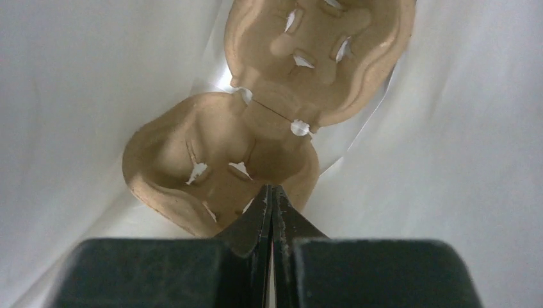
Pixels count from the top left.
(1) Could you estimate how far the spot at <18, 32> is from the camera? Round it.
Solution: 0.28 m.
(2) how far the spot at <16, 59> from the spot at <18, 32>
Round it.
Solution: 0.03 m.
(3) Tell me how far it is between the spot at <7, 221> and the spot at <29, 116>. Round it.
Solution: 0.11 m.
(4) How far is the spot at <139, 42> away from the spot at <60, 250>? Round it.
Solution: 0.23 m.
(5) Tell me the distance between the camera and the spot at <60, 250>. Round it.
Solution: 0.28 m.
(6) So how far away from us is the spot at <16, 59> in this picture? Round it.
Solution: 0.28 m.
